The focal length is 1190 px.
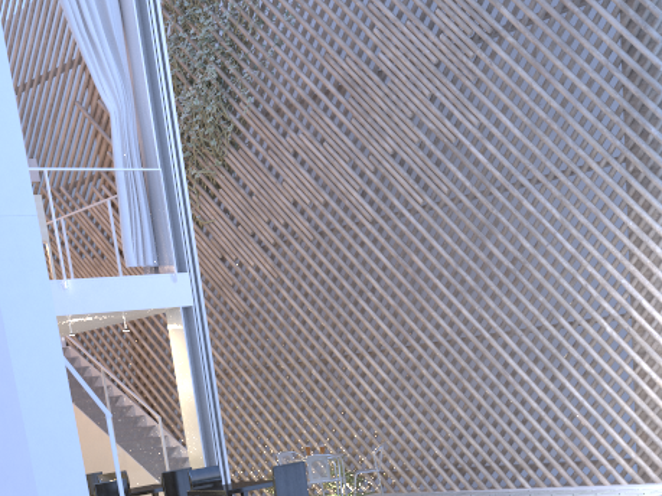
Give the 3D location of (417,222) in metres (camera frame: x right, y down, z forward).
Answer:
(0.53, -0.13, 8.03)

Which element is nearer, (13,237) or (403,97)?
(13,237)

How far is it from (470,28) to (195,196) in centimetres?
252

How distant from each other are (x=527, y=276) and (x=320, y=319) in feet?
4.86

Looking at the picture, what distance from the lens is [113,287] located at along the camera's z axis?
259 inches

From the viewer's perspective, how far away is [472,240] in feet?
25.6

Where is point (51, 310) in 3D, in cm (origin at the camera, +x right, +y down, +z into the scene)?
(-93, 19, 425)

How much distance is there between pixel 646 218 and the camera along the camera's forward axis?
694 centimetres

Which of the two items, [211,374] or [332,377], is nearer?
[211,374]

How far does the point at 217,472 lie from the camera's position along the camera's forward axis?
6393mm

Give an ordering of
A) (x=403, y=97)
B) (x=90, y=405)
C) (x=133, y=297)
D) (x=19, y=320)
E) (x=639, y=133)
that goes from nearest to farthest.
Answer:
(x=19, y=320), (x=133, y=297), (x=639, y=133), (x=403, y=97), (x=90, y=405)

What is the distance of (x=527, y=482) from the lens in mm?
7430

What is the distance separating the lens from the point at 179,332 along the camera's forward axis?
22.5 ft

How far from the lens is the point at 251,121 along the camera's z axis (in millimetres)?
9015

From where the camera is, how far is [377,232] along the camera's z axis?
27.1ft

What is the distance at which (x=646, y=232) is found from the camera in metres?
7.04

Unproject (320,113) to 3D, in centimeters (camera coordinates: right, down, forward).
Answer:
(-6, -76, 857)

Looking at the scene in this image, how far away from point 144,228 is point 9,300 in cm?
273

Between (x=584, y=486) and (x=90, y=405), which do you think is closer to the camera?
(x=584, y=486)

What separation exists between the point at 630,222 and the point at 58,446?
3.87 meters

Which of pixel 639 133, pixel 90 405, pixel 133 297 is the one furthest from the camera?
pixel 90 405

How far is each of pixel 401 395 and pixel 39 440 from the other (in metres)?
4.24

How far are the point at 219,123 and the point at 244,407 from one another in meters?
1.85
